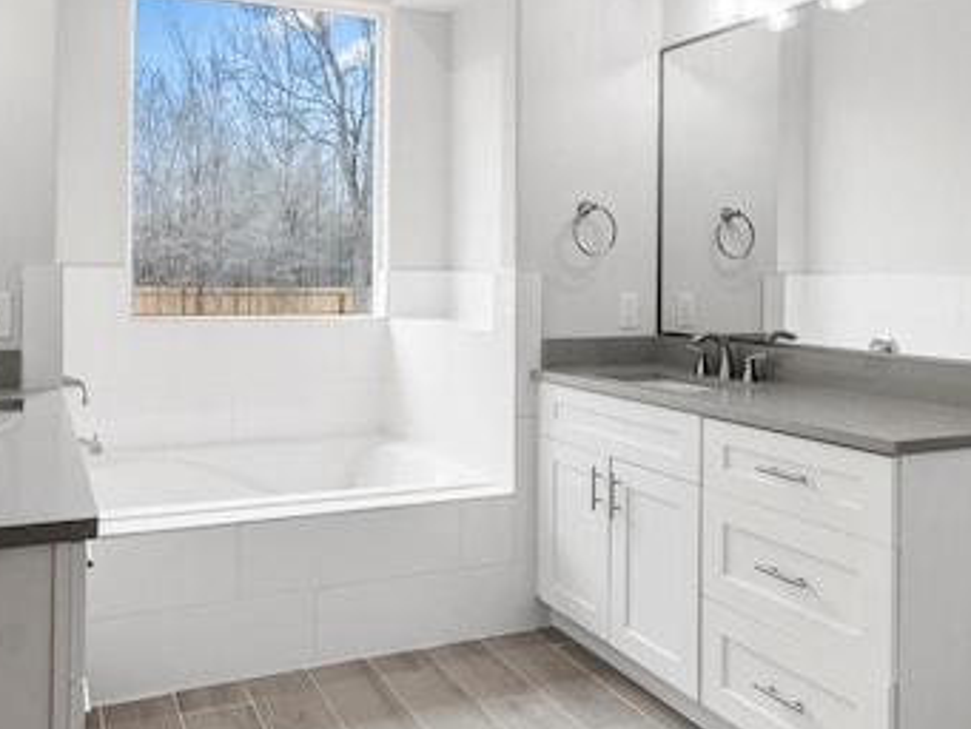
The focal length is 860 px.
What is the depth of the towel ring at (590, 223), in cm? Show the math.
Endpoints: (593, 199), (593, 259)
Actual span ≈ 20.6 cm
Span in the image = 259 − 199 = 60 px
Depth = focal length × actual span / span in the image = 860 × 20.6 / 60 = 295.3 cm
